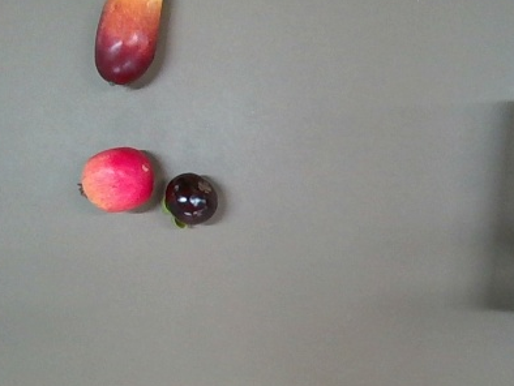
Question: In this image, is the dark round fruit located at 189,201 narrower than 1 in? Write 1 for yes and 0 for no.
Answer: 0

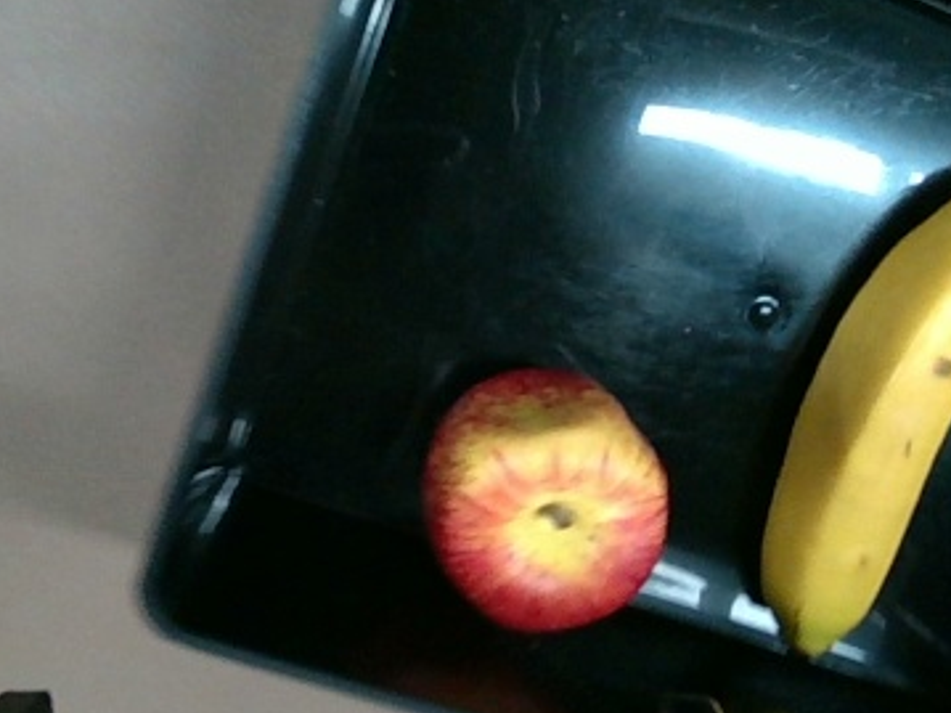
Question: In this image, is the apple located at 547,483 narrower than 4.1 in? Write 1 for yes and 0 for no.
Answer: 1

